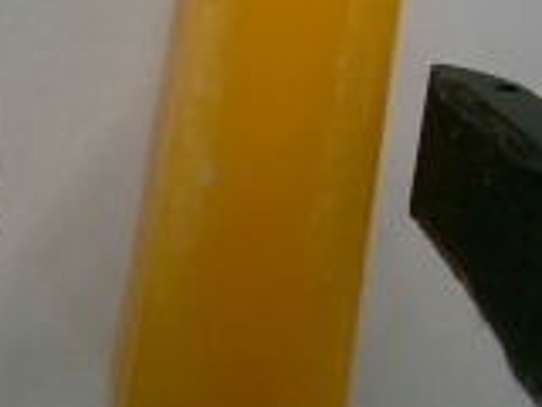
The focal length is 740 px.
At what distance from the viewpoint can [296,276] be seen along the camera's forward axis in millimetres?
96

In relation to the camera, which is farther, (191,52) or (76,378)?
(76,378)

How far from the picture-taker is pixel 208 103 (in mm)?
94

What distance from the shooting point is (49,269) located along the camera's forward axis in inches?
6.21

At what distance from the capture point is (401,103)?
0.173m

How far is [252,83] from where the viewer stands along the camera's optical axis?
3.73 inches

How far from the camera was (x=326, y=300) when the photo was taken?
0.097 metres

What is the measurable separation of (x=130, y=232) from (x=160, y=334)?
7.1 cm

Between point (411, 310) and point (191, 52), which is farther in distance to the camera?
point (411, 310)

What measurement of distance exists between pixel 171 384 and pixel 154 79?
8.6 cm

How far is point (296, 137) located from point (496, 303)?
31 millimetres

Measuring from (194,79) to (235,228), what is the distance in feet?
0.065

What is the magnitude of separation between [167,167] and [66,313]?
0.252 feet

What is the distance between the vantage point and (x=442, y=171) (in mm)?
107

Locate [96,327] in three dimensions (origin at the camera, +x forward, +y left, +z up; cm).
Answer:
(16.0, 3.8, -2.7)

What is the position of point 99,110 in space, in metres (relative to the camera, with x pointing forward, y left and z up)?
(0.159, 0.038, 0.021)

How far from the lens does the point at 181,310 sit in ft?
0.306

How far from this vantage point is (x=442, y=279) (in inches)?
6.89

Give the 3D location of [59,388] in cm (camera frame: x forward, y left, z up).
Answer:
(15.9, 4.6, -4.0)
